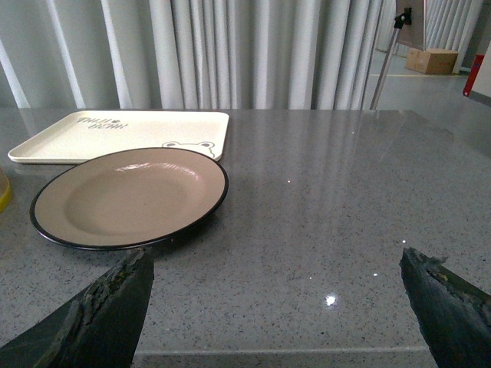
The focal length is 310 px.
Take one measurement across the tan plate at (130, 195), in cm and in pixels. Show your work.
Real size: about 21.6 cm
Edges: (31, 220), (226, 177)
Size in the image = sqrt((226 - 31)^2 + (220 - 177)^2) = 200 px
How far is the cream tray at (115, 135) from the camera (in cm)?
61.0
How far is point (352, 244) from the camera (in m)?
0.351
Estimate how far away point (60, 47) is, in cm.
74.6
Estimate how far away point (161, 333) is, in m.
0.250
